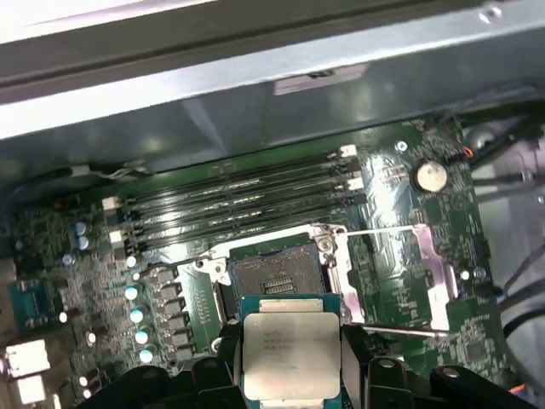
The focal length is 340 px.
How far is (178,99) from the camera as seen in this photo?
72mm

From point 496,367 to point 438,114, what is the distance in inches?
6.99

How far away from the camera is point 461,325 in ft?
0.75

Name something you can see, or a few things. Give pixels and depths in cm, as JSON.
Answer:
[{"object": "dark square socket", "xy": [272, 271], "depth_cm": 22.0}, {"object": "cpu", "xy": [289, 348], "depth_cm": 14.3}]

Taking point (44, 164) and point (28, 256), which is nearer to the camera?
point (44, 164)

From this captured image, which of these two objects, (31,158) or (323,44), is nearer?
(323,44)

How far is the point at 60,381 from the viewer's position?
20.7 centimetres

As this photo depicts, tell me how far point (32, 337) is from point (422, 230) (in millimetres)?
250

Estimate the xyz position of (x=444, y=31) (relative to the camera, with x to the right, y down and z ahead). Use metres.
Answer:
(0.038, -0.039, 0.074)

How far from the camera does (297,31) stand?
0.236ft

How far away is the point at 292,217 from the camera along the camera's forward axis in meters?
0.22

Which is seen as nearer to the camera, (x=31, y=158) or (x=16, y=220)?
(x=31, y=158)

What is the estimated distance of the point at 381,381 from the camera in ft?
0.32

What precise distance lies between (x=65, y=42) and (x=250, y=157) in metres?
0.15

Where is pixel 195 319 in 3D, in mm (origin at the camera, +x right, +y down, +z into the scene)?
(-51, 73, 221)

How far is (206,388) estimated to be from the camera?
3.62 inches

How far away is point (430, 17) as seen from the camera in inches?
2.88

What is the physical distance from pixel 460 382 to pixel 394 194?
145mm
